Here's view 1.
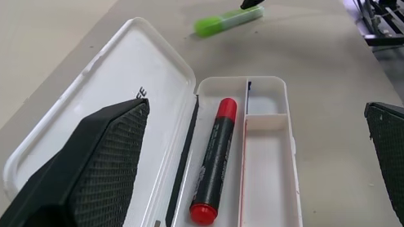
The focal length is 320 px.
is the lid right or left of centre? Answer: Left.
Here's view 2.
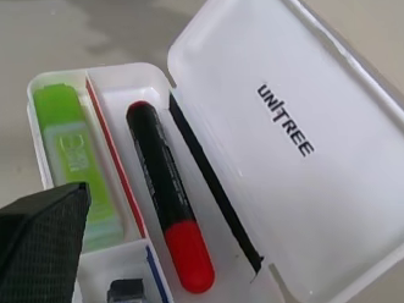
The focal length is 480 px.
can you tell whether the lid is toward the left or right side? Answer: Right.
